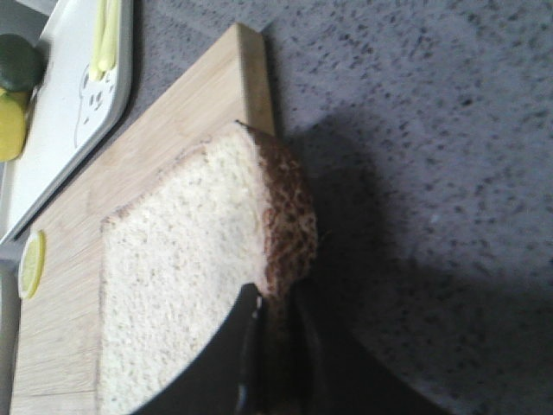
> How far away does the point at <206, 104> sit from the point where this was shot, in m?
~0.203 meters
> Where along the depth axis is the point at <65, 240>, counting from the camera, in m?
~0.321 meters
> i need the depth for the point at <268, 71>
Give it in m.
~0.198 meters
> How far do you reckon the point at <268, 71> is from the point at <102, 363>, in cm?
~15.1 centimeters
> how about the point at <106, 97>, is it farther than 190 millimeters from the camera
yes
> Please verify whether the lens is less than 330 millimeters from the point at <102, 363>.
yes
